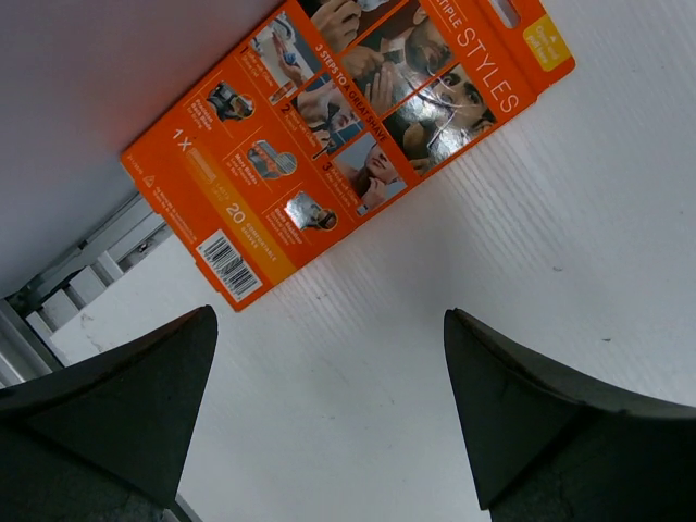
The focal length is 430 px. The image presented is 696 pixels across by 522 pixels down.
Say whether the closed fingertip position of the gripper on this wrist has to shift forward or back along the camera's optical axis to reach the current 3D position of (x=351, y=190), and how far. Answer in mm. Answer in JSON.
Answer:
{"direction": "forward", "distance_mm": 48}

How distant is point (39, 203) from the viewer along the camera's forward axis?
0.21 m

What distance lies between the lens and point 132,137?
206mm

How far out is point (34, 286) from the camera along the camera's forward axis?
0.29m

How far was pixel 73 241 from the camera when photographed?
26.9cm

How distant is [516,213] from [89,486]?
200 millimetres

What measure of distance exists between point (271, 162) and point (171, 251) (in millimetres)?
92

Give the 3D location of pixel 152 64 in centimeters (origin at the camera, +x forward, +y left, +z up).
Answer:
(16.4, 7.5, 7.8)

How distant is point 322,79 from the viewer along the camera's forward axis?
0.19 meters

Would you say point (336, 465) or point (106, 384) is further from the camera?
point (336, 465)

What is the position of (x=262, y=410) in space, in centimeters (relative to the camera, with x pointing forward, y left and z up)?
(26.4, 5.2, -8.9)

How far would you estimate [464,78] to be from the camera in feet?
0.58

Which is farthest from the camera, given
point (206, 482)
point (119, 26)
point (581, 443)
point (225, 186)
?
point (206, 482)

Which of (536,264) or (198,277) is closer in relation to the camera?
(536,264)

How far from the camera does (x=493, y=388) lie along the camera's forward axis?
3.97 inches

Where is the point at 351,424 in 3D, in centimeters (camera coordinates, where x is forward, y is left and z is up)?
(25.6, -0.4, -9.5)

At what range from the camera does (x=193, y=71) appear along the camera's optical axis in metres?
0.19

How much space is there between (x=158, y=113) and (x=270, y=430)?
19.1cm

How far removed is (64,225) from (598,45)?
0.960 ft

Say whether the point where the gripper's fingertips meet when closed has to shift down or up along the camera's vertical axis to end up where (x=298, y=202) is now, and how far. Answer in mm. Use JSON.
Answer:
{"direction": "up", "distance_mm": 47}

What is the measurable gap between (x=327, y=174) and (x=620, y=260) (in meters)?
0.15

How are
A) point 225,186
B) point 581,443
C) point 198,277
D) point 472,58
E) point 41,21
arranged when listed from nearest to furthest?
1. point 581,443
2. point 41,21
3. point 472,58
4. point 225,186
5. point 198,277

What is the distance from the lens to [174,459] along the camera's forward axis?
114 millimetres

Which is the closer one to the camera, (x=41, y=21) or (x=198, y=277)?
(x=41, y=21)

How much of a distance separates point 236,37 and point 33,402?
6.76 inches

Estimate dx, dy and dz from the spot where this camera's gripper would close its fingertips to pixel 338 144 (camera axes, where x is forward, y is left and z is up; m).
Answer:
(0.043, -0.002, 0.072)

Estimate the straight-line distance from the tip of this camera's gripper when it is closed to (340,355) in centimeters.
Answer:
10.3
